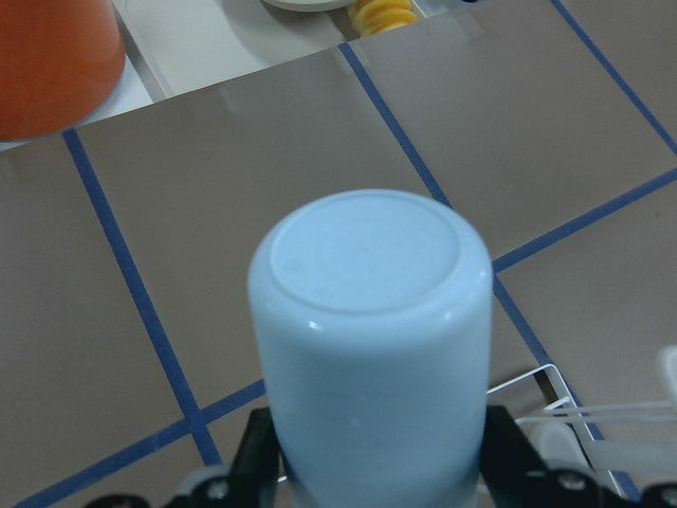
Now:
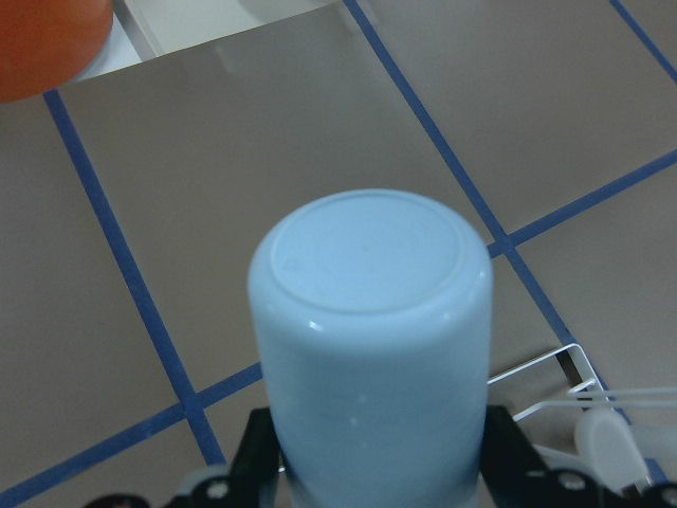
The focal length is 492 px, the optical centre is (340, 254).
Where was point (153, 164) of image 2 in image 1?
[163, 197]
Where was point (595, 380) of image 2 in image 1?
[569, 398]
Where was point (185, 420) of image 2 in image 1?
[190, 435]
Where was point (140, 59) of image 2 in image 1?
[151, 101]
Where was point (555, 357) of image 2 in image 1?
[533, 376]
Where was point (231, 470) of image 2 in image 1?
on the gripper
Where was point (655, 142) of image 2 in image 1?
[628, 175]
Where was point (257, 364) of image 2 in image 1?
[257, 383]
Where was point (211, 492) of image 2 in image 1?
on the gripper
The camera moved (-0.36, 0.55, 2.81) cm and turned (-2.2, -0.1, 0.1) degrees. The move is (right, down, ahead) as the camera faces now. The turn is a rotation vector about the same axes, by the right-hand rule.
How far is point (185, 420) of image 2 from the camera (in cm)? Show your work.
Same point in image 1: (190, 435)
Lens distortion: small
Corrected for the turn = (190, 435) rotated by (2.2, 0.1, -0.1) degrees = (193, 414)
Disparity in x = 193 - 185 = 8 px, too small to triangulate
Depth ≈ 28.7 cm
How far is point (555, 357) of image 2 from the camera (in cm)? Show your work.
Same point in image 1: (533, 376)
Lens distortion: small
Corrected for the turn = (533, 376) rotated by (2.2, 0.1, -0.1) degrees = (533, 356)
Disparity in x = 533 - 555 = -22 px
Pixels from centre = 533 - 340 = 193 px
Depth = (focal length × move right - pixels from centre × move ahead) / disparity = (492 × (-0.36) - 193 × 2.81) / (-22) = (-177.12 - 542.33) / (-22) = -719.45 / (-22) = 32.7 cm
